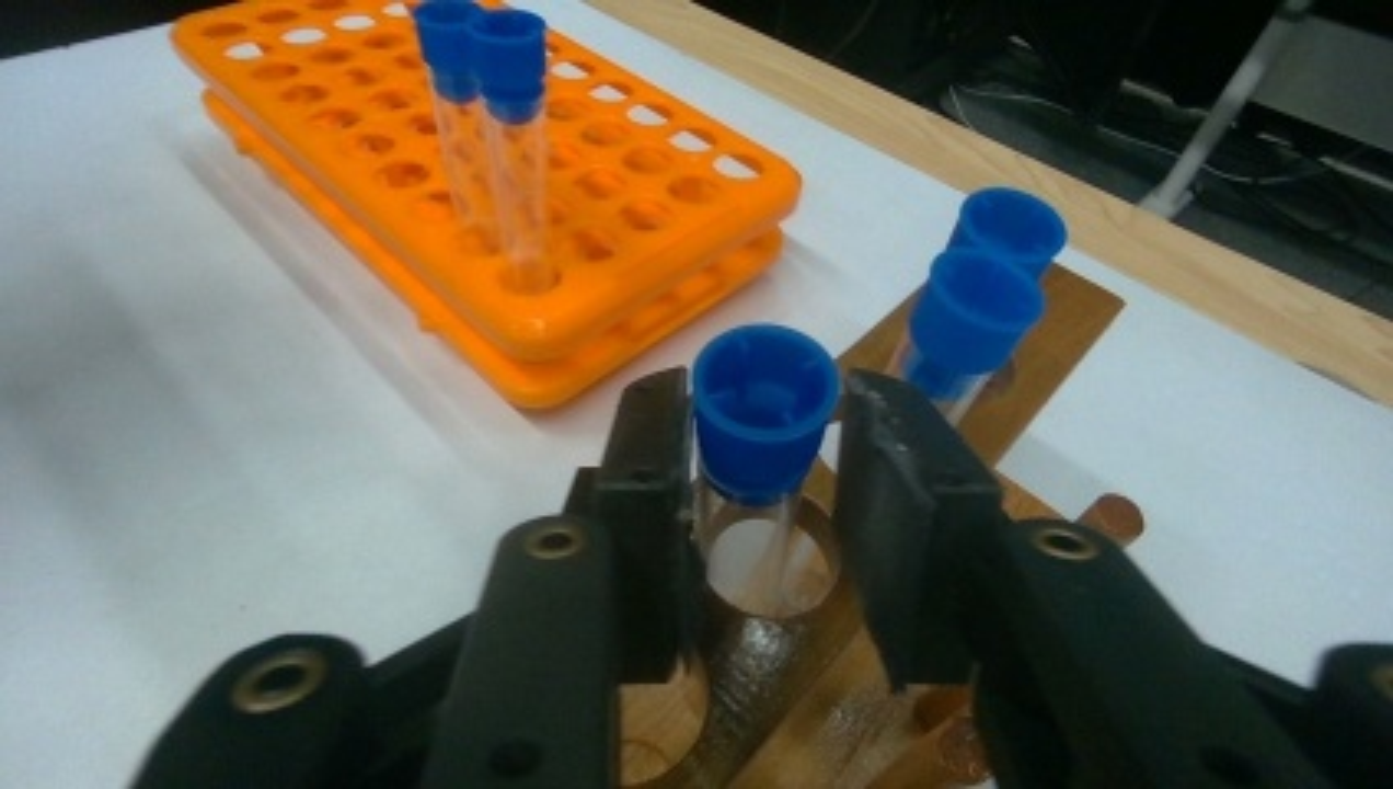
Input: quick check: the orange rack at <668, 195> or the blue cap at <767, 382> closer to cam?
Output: the blue cap
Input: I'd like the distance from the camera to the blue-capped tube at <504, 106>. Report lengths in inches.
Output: 6 in
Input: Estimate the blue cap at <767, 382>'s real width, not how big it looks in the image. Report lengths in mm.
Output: 14 mm
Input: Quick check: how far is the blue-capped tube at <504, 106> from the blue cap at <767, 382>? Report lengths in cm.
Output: 11 cm
